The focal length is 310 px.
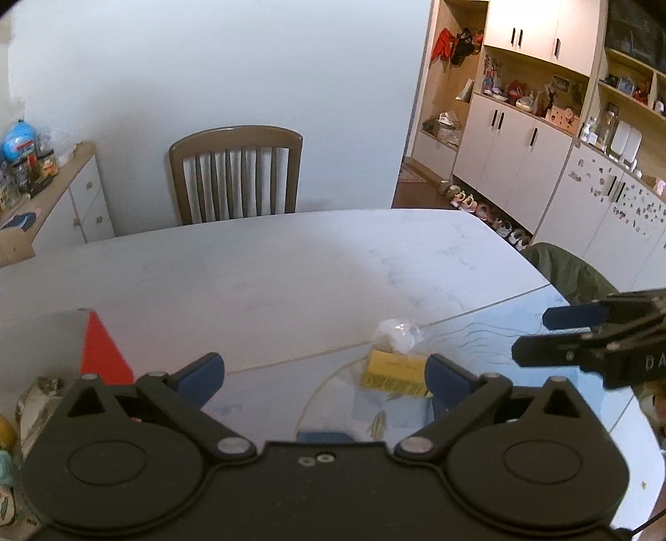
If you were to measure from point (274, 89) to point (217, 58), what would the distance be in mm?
152

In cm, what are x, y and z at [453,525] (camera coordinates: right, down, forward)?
(1.9, 4.0, 3.6)

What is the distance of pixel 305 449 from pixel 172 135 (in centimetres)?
72.3

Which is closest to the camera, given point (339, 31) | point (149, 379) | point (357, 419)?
point (149, 379)

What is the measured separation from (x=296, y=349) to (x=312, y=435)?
0.112 metres

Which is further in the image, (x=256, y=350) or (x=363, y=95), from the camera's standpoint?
(x=363, y=95)

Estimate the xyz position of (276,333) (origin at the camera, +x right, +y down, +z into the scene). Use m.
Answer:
(-0.070, 0.063, 0.370)

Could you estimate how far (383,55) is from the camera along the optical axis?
576 millimetres

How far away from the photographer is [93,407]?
67 millimetres

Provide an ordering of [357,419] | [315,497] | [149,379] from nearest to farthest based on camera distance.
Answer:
1. [315,497]
2. [149,379]
3. [357,419]

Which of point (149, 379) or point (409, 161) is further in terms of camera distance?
point (409, 161)

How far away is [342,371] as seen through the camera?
35.6cm

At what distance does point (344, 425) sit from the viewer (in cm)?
30.0

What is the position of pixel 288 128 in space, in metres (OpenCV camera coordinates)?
(-0.105, -0.356, 0.643)

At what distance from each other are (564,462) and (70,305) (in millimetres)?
448

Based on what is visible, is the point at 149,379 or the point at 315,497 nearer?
the point at 315,497

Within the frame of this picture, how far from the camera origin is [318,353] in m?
0.367

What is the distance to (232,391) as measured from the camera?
0.287 meters

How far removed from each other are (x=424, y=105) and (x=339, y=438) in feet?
9.048

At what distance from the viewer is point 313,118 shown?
64.5 centimetres

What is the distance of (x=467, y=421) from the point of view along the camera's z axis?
0.221 feet

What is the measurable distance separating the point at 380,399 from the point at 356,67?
26.84 inches

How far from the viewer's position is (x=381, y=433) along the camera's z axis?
303 millimetres
